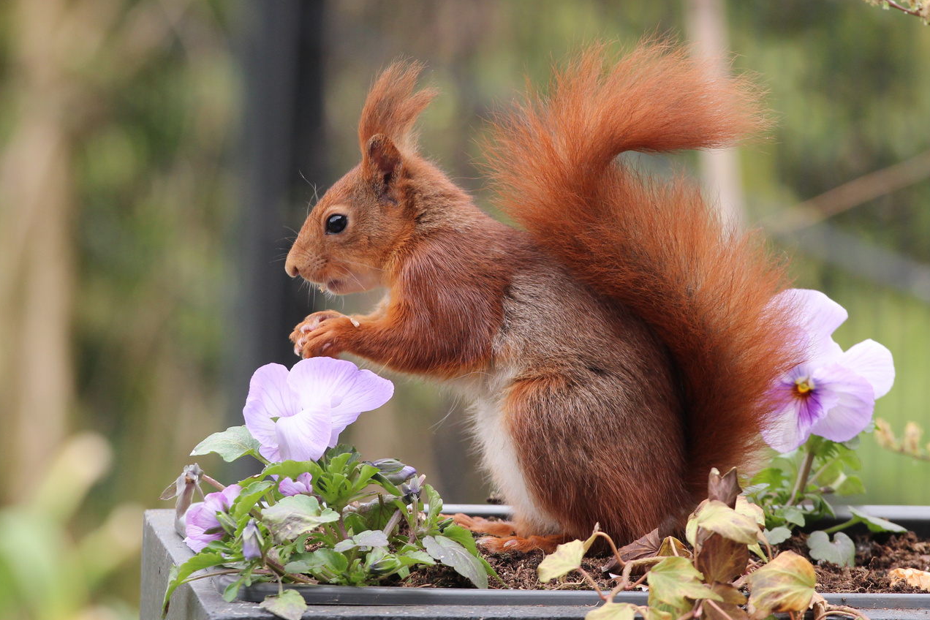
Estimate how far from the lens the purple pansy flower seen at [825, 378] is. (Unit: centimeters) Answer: 67.0cm
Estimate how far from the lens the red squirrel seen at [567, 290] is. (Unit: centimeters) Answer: 66.0cm
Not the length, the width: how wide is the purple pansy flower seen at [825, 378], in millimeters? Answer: 53mm
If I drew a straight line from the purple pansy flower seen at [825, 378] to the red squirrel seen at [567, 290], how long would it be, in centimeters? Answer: 10.9cm
